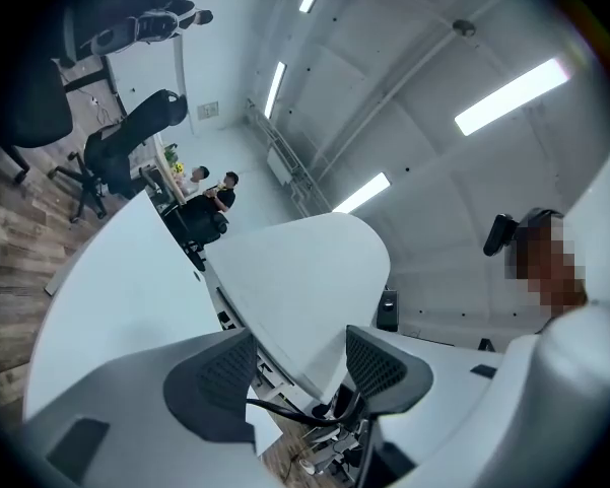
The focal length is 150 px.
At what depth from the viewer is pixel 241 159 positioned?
3.409 m

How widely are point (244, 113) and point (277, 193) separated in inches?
100.93

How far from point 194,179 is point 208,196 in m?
0.434

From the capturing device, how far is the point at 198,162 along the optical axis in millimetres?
2936

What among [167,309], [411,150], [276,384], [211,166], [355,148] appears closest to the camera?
[167,309]

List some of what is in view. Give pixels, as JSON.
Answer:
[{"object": "cord", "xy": [287, 412]}]

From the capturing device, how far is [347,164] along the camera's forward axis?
2769mm

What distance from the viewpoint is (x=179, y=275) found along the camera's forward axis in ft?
1.623

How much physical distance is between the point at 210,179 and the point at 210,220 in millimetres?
2097

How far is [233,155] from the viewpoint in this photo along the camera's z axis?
3346 millimetres

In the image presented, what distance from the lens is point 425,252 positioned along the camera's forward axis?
2.450 metres

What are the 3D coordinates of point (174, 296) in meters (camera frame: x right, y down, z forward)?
(-0.402, 0.158, 0.369)

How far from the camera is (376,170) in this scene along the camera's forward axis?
2.435 metres

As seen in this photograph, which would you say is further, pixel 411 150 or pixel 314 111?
pixel 314 111

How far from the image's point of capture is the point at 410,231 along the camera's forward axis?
2.529 metres

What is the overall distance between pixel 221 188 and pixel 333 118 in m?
2.274

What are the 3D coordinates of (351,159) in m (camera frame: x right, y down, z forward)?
(0.875, -1.585, 2.647)

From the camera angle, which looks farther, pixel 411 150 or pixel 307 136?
pixel 307 136
